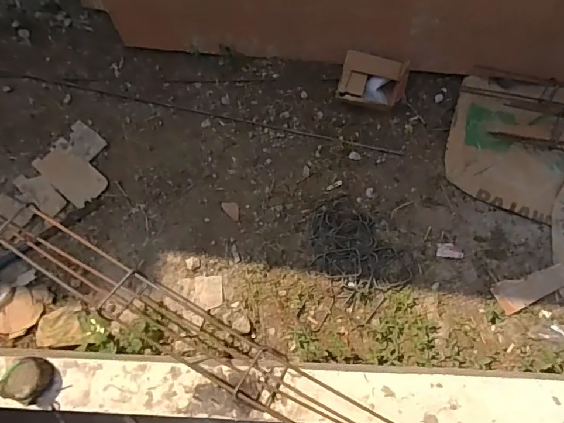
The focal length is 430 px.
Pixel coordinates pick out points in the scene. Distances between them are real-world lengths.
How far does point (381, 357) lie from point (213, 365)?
44.2 cm

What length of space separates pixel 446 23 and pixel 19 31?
133.6 centimetres

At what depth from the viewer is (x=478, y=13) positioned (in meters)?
1.150

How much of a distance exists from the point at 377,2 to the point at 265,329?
89.7cm

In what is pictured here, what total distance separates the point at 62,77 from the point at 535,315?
154.4cm

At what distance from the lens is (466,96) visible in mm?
1217

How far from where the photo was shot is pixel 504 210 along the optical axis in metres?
1.131

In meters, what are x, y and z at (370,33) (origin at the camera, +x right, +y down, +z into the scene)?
(0.242, -0.483, 1.160)

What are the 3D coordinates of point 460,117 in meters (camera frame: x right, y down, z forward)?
(0.520, -0.273, 1.206)

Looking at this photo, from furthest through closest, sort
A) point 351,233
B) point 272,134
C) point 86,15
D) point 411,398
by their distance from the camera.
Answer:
point 86,15
point 272,134
point 351,233
point 411,398

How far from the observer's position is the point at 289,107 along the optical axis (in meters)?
1.296

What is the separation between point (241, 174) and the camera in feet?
4.219

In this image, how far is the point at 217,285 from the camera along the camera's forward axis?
1.216 meters

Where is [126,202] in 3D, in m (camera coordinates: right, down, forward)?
(-0.442, -0.027, 1.317)

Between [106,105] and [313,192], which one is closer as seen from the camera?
[313,192]

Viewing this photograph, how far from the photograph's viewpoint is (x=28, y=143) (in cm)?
139.8

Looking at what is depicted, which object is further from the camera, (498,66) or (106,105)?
(106,105)

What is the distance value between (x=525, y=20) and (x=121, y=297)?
132.9 cm

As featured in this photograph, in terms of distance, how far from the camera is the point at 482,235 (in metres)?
1.129

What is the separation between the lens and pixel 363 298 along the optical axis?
1132 millimetres

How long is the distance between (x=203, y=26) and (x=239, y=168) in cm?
43.2

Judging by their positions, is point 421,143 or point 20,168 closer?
point 421,143

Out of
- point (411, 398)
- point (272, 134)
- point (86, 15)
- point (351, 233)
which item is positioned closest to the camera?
point (411, 398)
